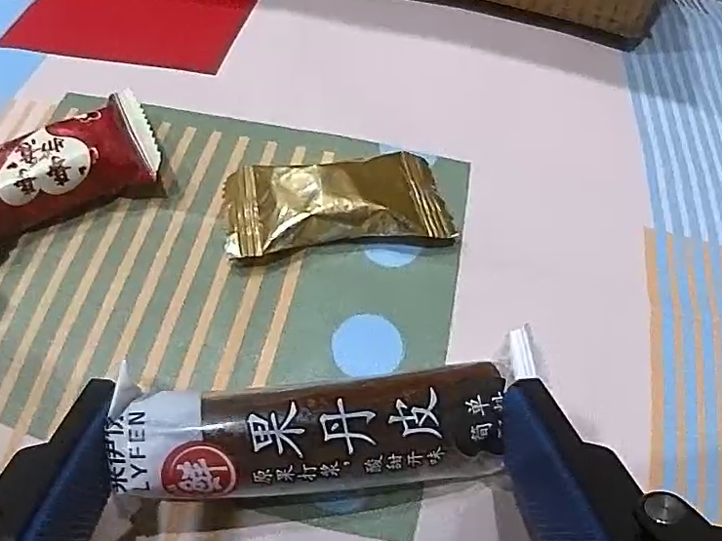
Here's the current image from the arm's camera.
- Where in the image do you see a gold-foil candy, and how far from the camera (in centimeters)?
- [340, 206], 14.9 centimetres
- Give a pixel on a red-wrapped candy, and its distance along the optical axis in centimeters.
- [53, 172], 14.5 centimetres
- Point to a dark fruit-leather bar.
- [326, 442]
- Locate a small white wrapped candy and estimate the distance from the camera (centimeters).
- not visible
